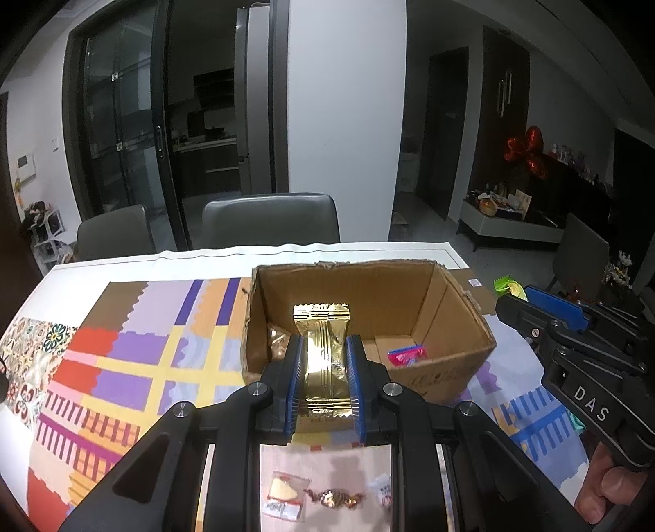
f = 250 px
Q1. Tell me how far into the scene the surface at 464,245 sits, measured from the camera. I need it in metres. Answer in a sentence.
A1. I'd estimate 2.170 m.

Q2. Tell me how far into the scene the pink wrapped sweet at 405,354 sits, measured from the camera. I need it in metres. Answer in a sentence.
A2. I'd estimate 0.329 m.

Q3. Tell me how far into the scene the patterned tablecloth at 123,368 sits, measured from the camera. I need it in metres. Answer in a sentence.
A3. I'd estimate 0.307 m.

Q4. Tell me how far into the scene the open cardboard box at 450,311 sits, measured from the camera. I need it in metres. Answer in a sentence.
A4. I'd estimate 0.279 m.

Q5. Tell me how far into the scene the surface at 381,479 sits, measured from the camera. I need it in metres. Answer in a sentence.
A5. I'd estimate 0.217 m.

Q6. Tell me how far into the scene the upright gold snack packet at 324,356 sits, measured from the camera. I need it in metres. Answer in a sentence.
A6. I'd estimate 0.115 m.

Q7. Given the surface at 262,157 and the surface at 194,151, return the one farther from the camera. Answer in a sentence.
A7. The surface at 194,151 is the more distant one.

